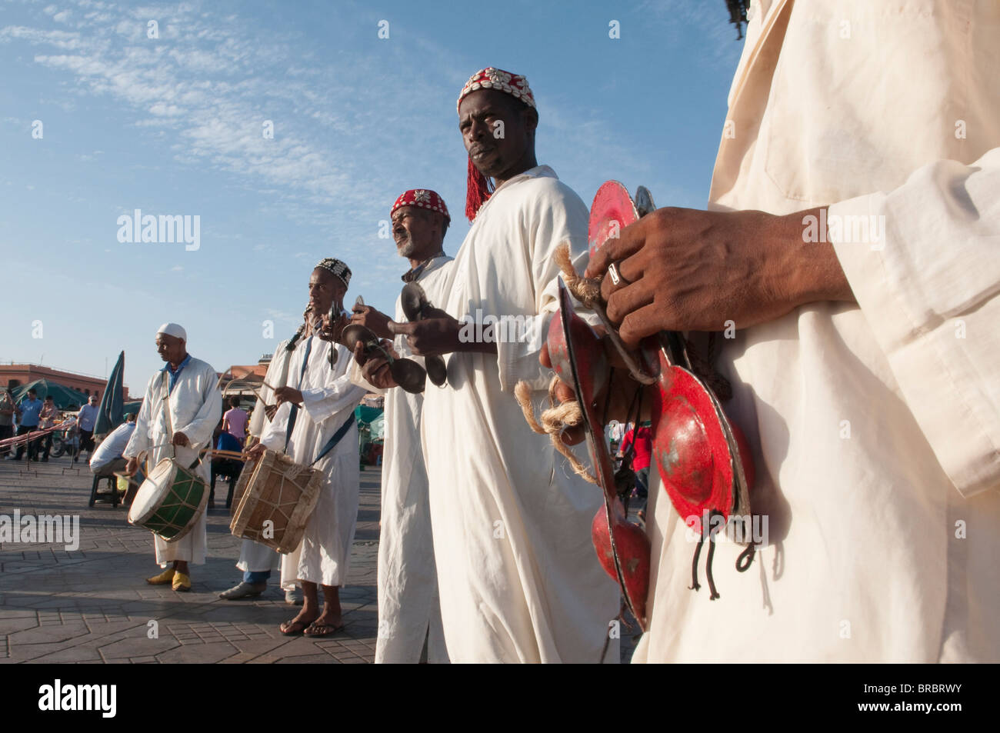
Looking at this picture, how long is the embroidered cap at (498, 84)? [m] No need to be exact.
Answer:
approx. 0.2 metres
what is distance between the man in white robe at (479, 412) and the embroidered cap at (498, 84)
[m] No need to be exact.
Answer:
approx. 0.9 metres
